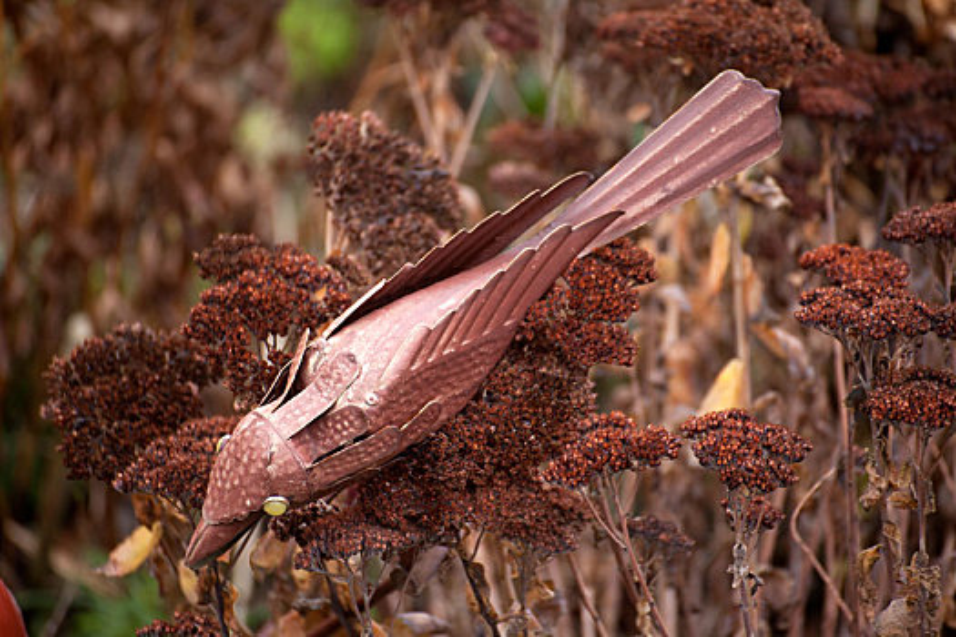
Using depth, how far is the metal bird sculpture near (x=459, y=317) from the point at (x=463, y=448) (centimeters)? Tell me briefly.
Close to 6.2 cm.
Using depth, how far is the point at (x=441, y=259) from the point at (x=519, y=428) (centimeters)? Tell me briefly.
Close to 9.1 cm.
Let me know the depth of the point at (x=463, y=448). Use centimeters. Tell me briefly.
70.1 cm, roughly.
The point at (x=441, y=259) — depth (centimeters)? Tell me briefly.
Estimated at 73.3 cm.
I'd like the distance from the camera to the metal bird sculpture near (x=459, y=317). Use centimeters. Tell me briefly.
Around 68.2 cm.
